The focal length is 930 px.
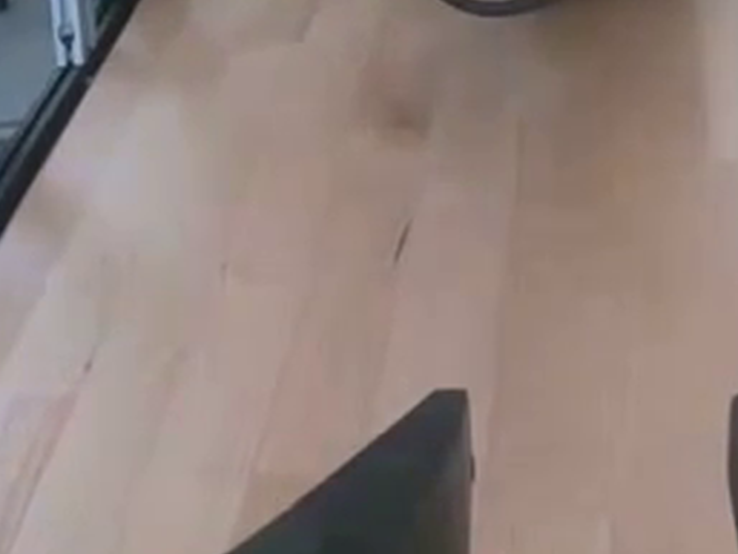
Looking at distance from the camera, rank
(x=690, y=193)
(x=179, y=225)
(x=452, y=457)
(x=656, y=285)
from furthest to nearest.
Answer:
(x=179, y=225) → (x=690, y=193) → (x=656, y=285) → (x=452, y=457)

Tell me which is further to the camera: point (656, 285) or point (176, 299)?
point (176, 299)

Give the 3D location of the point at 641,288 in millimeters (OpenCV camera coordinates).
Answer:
(113, 5, 373)

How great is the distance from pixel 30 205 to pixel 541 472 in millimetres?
332

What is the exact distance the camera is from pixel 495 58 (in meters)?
0.509

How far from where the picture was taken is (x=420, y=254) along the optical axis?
422mm

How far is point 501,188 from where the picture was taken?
437 mm

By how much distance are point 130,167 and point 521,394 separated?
0.274m

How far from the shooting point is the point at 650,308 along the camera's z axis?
36.5 cm

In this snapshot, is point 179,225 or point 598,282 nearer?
point 598,282

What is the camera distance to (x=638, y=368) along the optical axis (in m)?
0.346

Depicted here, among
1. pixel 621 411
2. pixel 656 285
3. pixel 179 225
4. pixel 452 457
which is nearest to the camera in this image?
pixel 452 457

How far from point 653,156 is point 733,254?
7.2cm

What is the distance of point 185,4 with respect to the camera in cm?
64.1

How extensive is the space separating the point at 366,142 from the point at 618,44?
14.4cm

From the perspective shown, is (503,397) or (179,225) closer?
(503,397)

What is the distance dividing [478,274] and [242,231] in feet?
0.413

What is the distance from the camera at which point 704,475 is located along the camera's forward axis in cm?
30.8

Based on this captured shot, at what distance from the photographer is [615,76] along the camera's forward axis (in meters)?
0.470

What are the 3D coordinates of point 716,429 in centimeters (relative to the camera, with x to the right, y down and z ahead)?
(12.4, 5.4, 31.9)

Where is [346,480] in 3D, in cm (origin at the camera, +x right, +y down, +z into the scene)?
(-0.2, 1.8, 8.5)

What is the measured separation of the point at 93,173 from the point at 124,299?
109 mm

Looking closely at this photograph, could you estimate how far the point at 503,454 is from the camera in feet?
1.110
